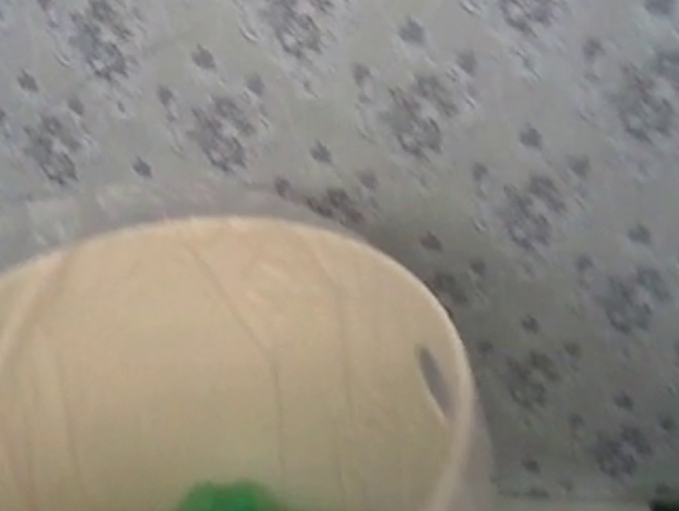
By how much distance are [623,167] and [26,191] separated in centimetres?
36.9

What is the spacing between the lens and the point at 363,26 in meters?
0.448

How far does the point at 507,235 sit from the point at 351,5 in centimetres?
16.3

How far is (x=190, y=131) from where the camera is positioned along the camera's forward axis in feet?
1.635

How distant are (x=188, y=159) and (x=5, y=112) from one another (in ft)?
0.402

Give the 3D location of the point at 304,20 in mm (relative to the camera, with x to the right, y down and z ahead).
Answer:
(-20, -124, 450)

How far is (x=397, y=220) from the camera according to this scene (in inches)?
20.13

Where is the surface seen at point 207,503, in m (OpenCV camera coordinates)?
(-0.076, 0.143, 0.461)

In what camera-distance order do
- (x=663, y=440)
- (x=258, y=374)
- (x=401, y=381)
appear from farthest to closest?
(x=663, y=440) → (x=258, y=374) → (x=401, y=381)

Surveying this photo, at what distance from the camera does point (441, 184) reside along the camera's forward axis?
1.618 feet

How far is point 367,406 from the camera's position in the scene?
16.06 inches

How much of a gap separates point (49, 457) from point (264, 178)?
0.209 meters

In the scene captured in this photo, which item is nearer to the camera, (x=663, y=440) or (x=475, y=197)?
(x=475, y=197)

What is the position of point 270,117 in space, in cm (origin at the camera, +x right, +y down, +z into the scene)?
(-4.1, -7.9, 48.4)

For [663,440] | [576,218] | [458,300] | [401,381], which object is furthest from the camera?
[663,440]

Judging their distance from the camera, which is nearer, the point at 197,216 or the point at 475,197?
the point at 197,216

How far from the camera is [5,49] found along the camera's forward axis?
48.4 centimetres

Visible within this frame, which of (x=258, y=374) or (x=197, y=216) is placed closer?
(x=197, y=216)

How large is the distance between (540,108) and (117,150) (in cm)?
25.0

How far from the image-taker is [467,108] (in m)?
0.465

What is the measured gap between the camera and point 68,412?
1.391ft

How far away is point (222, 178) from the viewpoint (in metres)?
0.513

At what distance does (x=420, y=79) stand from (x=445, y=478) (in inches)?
10.46
